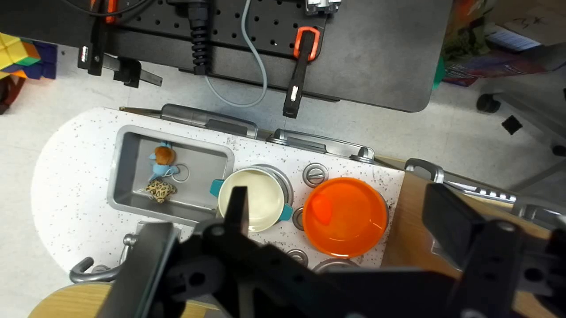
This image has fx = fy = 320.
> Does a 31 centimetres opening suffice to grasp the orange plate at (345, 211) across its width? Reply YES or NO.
YES.
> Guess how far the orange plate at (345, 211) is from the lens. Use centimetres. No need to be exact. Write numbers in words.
Sixty-seven centimetres.
